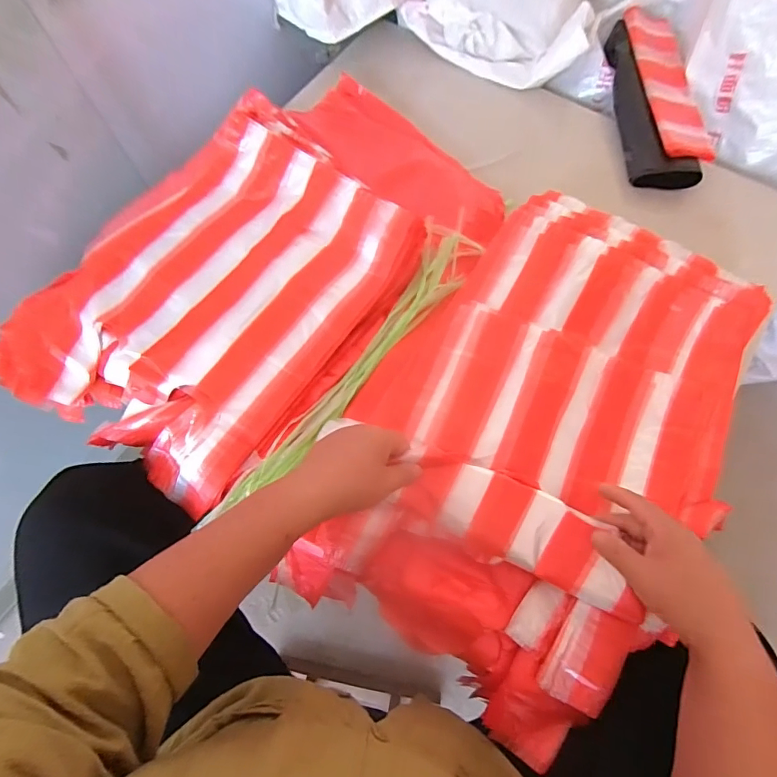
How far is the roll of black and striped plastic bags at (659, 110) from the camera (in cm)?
68.2
